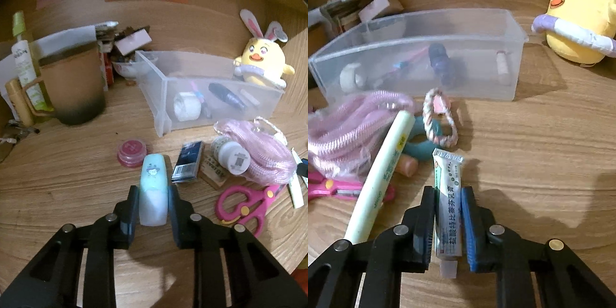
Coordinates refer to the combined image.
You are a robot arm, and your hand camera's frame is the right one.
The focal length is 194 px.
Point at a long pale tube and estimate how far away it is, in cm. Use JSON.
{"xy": [380, 176], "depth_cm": 12.6}
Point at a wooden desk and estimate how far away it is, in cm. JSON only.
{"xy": [559, 156], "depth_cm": 14.7}
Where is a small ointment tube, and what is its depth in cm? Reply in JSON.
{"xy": [447, 213], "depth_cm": 10.8}
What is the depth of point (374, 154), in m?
0.137
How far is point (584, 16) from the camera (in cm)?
17.2
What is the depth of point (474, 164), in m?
0.154
